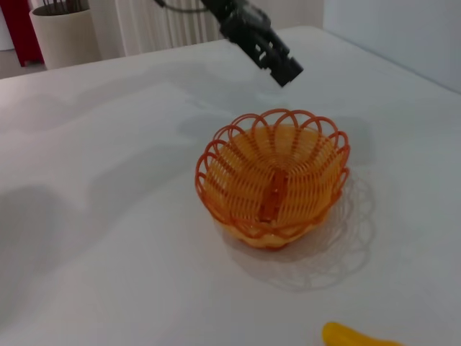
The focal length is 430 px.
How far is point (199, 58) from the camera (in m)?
0.739
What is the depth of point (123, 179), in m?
0.442
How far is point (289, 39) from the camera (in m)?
0.787
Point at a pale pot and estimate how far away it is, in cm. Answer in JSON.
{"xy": [65, 32], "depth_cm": 165.9}
